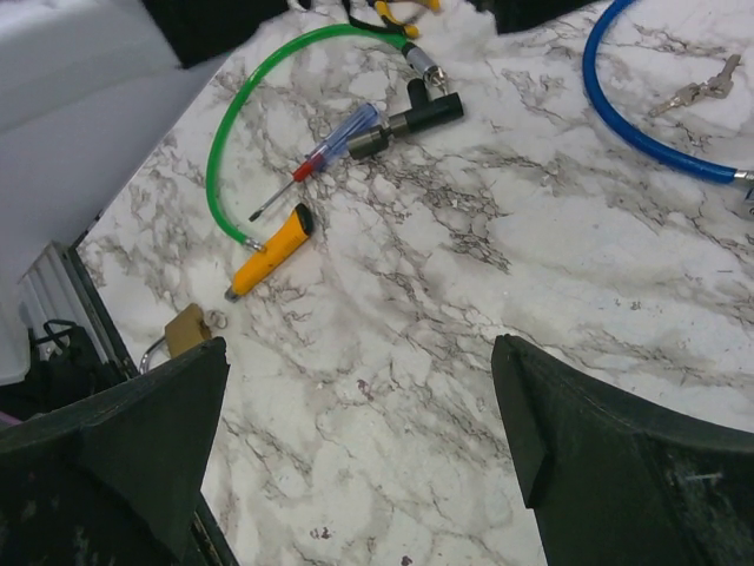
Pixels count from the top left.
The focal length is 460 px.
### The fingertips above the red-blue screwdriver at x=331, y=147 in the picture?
No

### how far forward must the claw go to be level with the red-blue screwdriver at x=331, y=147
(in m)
0.38 m

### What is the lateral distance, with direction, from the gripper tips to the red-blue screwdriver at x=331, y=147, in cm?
Left 5 cm

